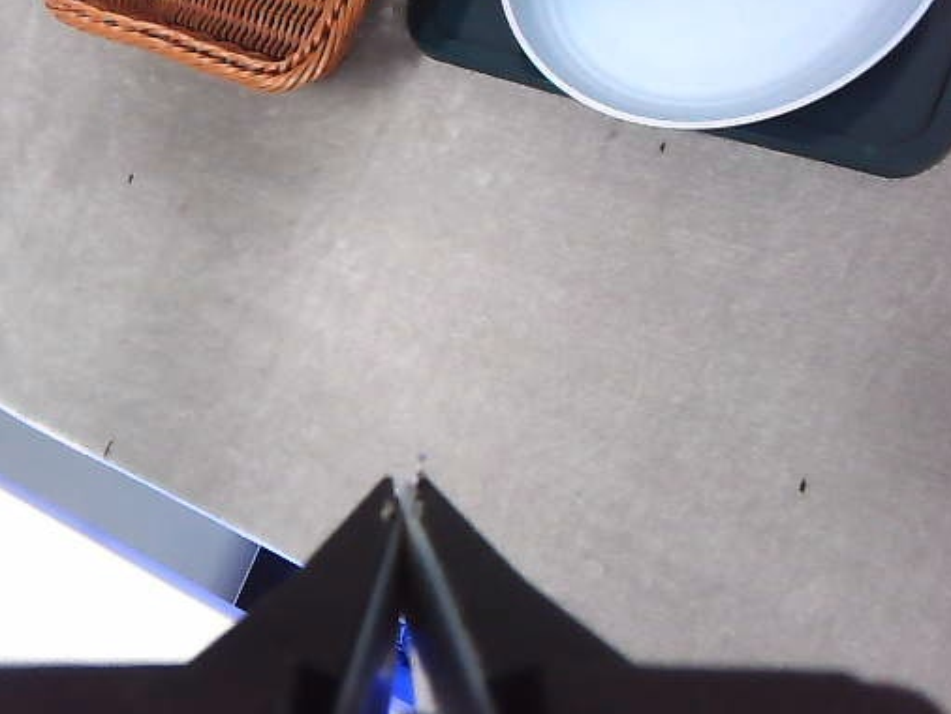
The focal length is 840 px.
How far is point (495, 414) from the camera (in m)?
0.402
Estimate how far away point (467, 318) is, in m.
0.416
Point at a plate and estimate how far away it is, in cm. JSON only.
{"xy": [750, 10], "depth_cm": 39.7}
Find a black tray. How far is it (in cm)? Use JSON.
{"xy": [897, 121], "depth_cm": 37.0}
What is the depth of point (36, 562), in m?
0.496
